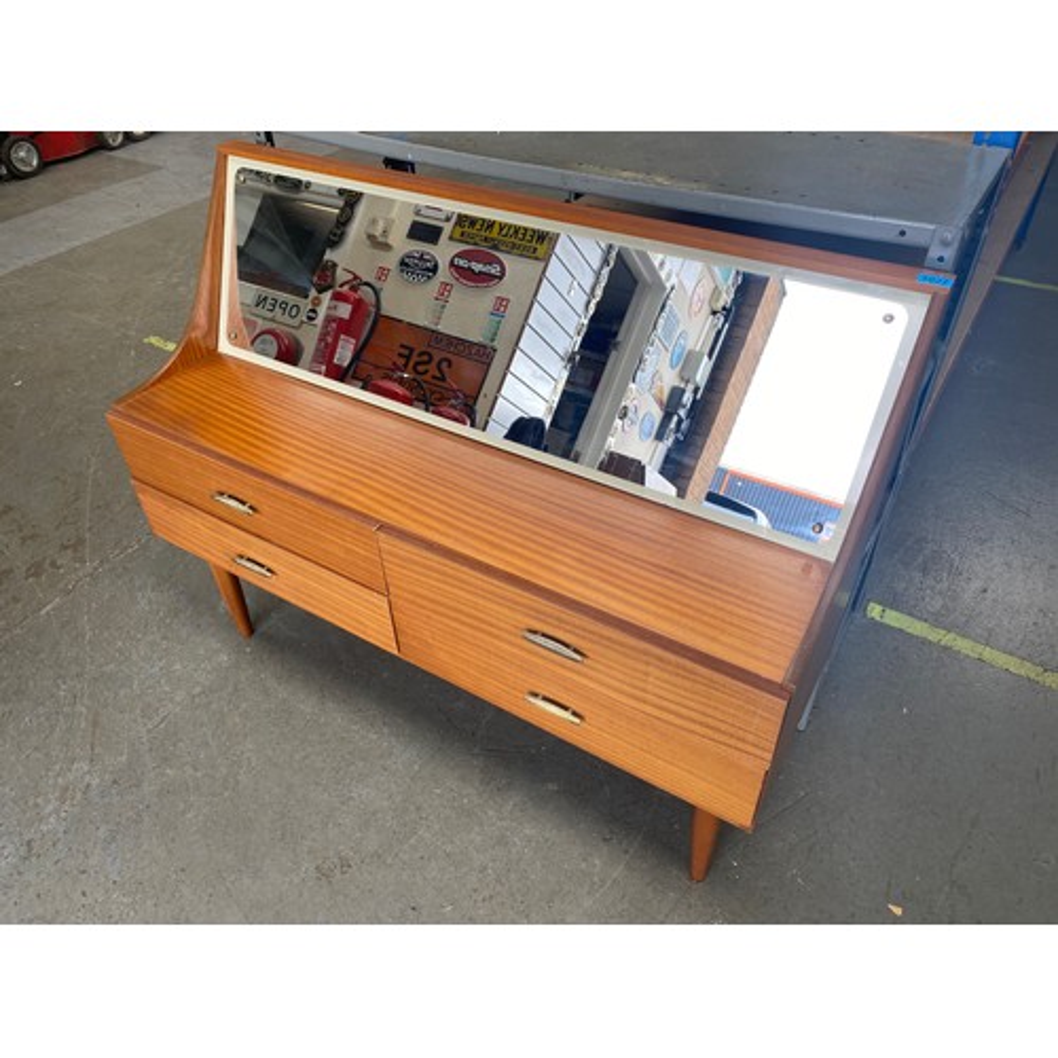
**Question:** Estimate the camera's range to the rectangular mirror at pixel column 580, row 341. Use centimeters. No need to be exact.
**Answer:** 156 cm

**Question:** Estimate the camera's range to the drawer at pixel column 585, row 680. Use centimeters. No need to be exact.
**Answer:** 141 cm

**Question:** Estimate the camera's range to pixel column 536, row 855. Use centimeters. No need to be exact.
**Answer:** 174 cm

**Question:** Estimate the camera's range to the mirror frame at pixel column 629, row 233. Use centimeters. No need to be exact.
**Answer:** 141 cm

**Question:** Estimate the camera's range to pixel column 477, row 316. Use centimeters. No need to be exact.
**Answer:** 164 cm

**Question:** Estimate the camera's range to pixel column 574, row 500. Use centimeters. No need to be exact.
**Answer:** 150 cm

